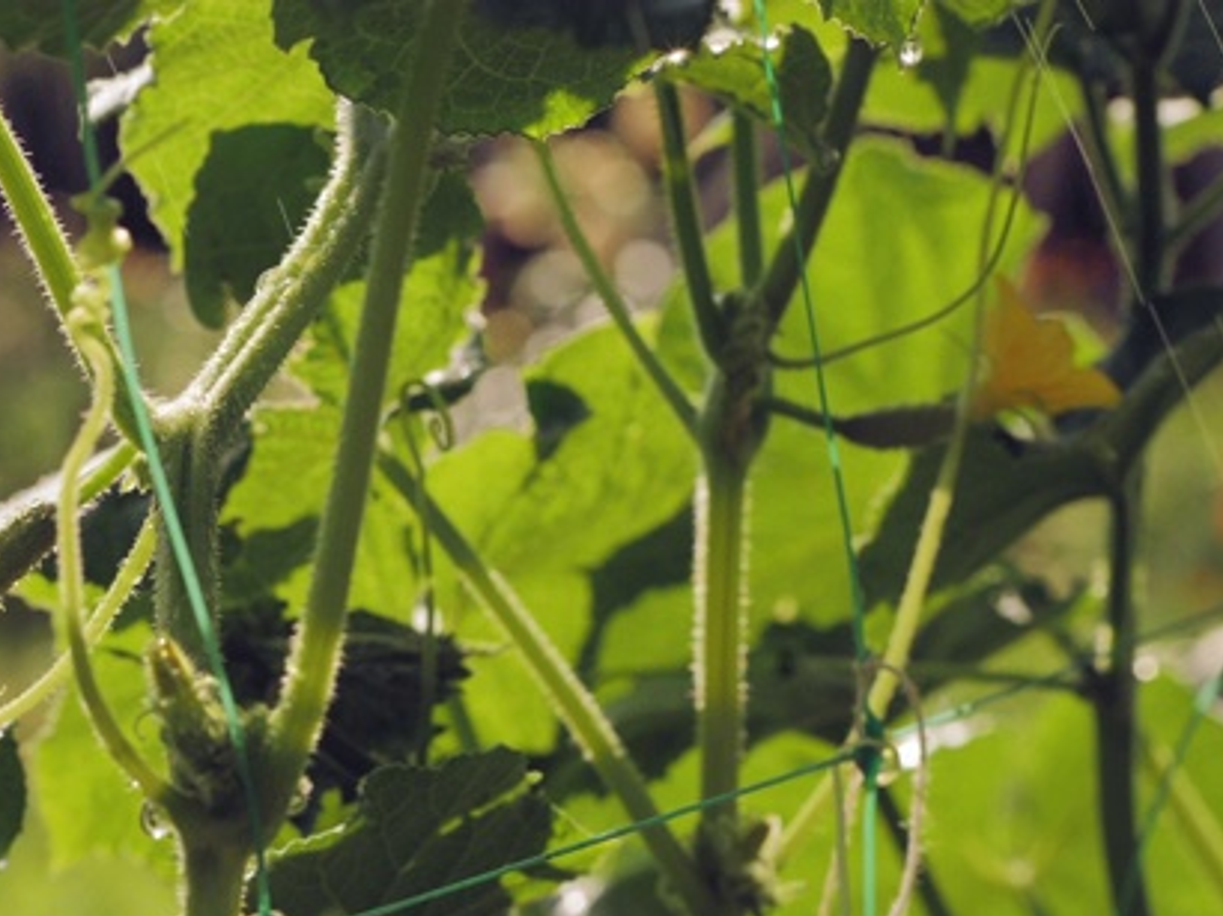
Range to the hairy stem at (x=559, y=684)?
A. 39.0 cm
B. 81.9 cm
B
Not the pixel distance, the real one: how far is the hairy stem at (x=559, y=684) from point (x=102, y=836)?
A. 84.6 cm
B. 43.1 cm
C. 166.0 cm
D. 22.0 cm
D
What distance separates point (x=487, y=460) from the camera?
A. 214.4 cm
B. 102.0 cm
C. 450.6 cm
B
Which has more distance from the camera: point (x=1033, y=819) or point (x=633, y=410)?
A. point (x=1033, y=819)
B. point (x=633, y=410)
A
Please report the distance between the lens and point (x=102, y=836).
A. 220.1 cm
B. 21.1 cm
C. 100.8 cm
D. 46.1 cm
C
